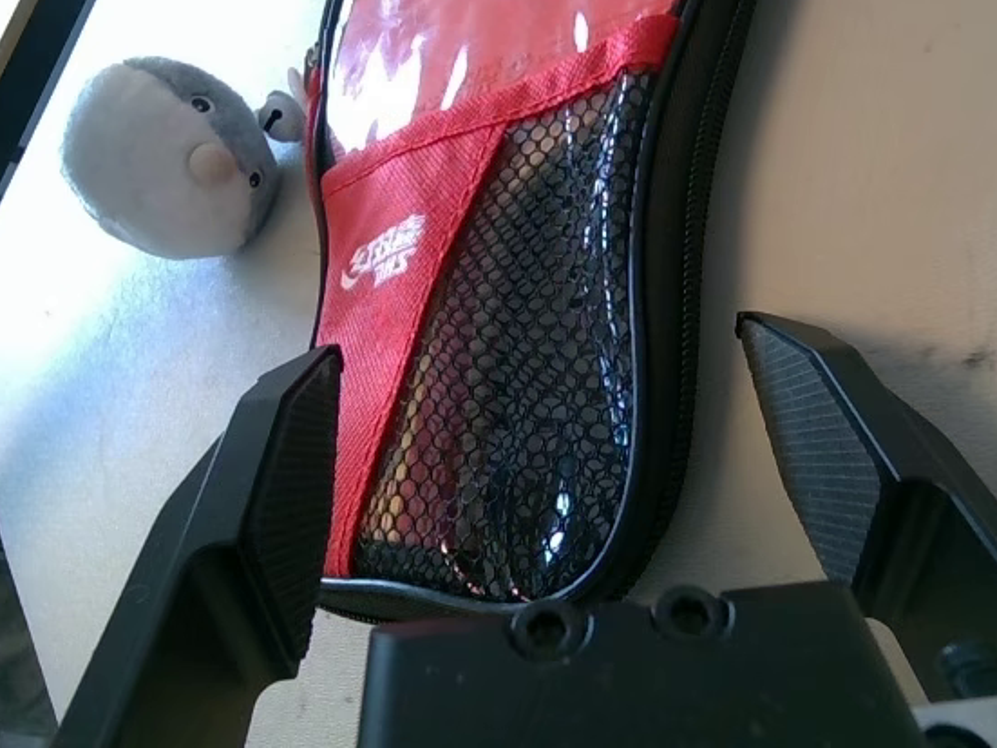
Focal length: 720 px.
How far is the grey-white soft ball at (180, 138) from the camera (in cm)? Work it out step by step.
True size ≈ 7.0 cm
Opposite edges: (148, 252), (201, 69)
Apparent size = sqrt((201 - 148)^2 + (252 - 69)^2) = 191 px
Depth = focal length * true size / apparent size = 720 * 7.0 / 191 = 26.4 cm
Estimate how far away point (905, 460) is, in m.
0.084
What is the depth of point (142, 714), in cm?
6.5
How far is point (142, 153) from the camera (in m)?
0.245
